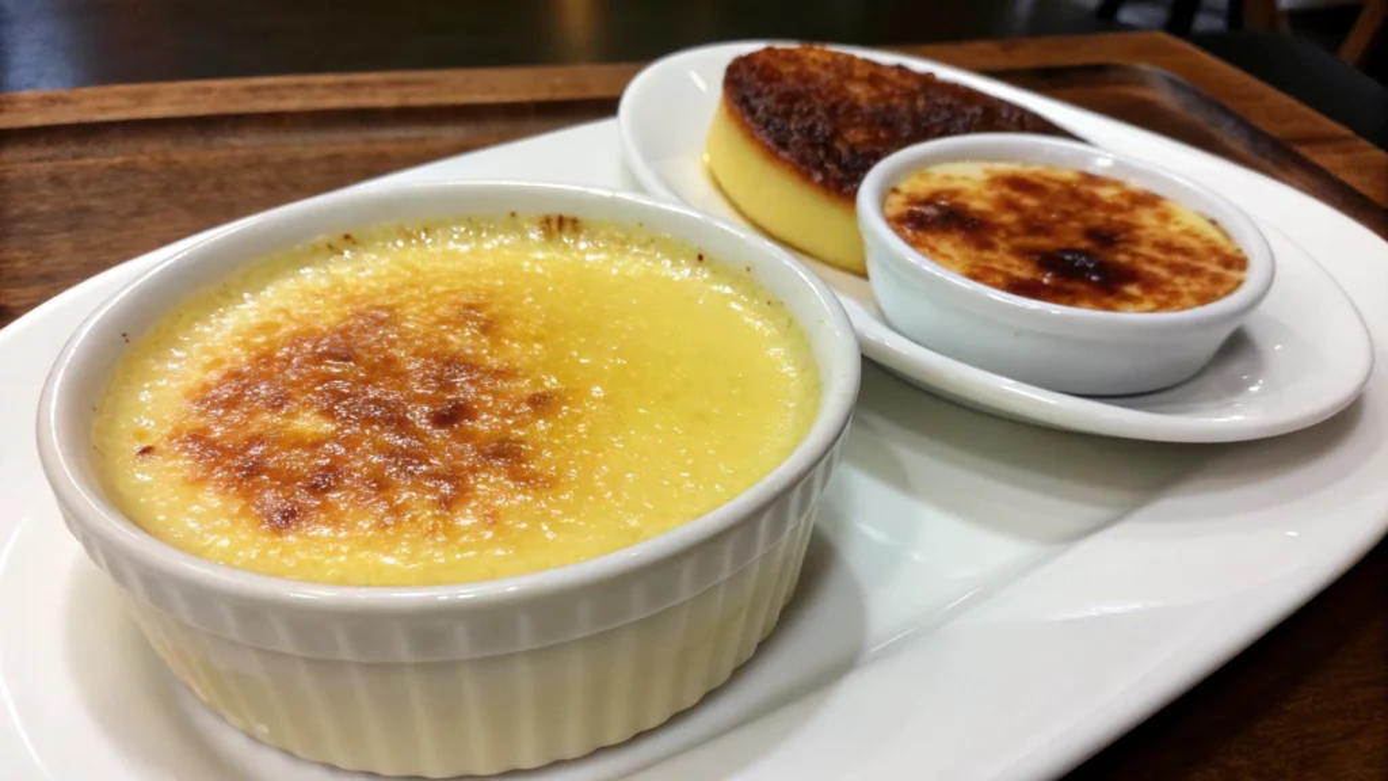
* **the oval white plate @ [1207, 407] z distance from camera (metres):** 0.220
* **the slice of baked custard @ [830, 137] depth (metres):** 0.273
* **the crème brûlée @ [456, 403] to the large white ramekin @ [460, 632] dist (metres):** 0.047
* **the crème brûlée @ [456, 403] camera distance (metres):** 0.186
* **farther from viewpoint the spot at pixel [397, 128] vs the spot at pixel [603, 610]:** spot at pixel [397, 128]
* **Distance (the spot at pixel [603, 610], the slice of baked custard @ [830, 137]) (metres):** 0.148
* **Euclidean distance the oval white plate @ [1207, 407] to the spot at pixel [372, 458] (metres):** 0.135
